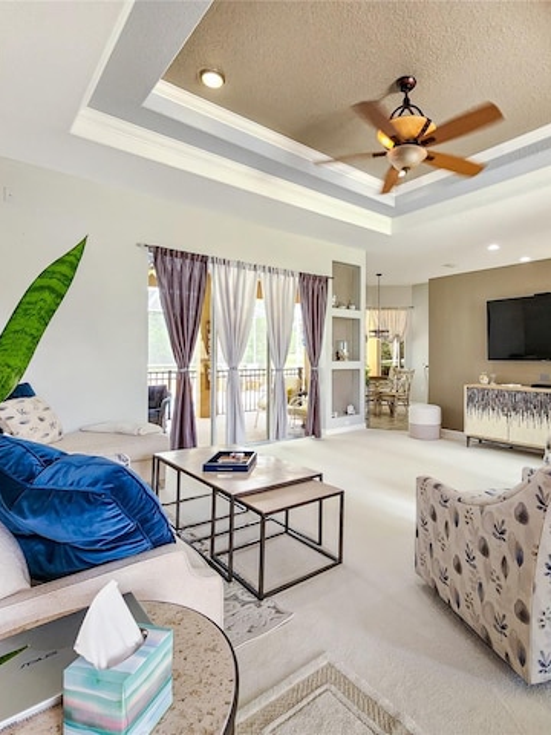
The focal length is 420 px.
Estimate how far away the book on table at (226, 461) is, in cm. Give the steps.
Endpoints: (203, 463), (255, 463)
Real span ~ 31.8 cm
Span in the image = 255 - 203 = 52 px
Distance from the camera = focal length * real span / span in the image = 420 * 31.8 / 52 = 256.8 cm
